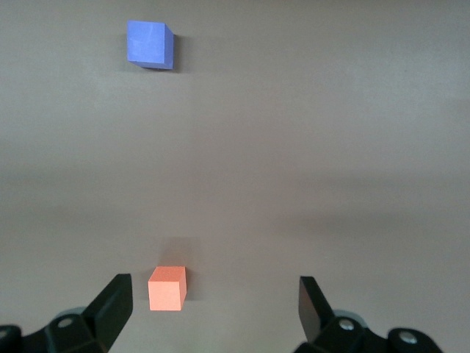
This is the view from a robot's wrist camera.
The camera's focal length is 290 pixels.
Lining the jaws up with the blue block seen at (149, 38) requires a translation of 12.4 cm to the left and 24.5 cm up.
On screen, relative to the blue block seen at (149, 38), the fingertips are lower.
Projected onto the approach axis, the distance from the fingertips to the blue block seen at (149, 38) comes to 31.3 cm.
